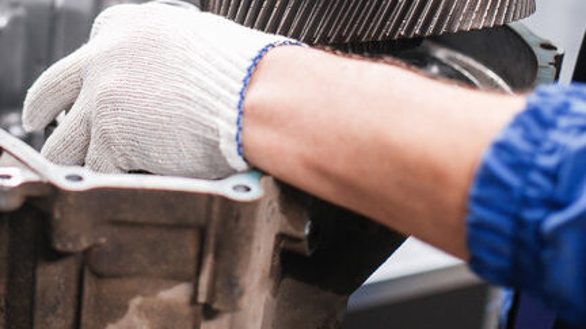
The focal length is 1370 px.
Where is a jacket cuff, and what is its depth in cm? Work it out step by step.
Pixel: (524, 184)
Opposite edges: (486, 279), (562, 87)
Size in pixels = sqrt((562 - 486)^2 + (279 - 87)^2) = 206 px
Real size ≈ 10.1 cm
Depth = focal length * real size / size in pixels = 1370 * 10.1 / 206 = 67.2 cm
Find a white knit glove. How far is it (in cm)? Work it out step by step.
Pixel: (151, 92)
Opposite edges: (23, 122), (292, 41)
Size in pixels = sqrt((292 - 23)^2 + (122 - 41)^2) = 281 px
Real size ≈ 16.2 cm
Depth = focal length * real size / size in pixels = 1370 * 16.2 / 281 = 79.0 cm
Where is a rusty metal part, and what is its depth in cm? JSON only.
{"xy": [375, 2], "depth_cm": 85.1}
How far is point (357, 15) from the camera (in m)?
0.85
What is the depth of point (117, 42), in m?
0.81
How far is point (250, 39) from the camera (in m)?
0.79
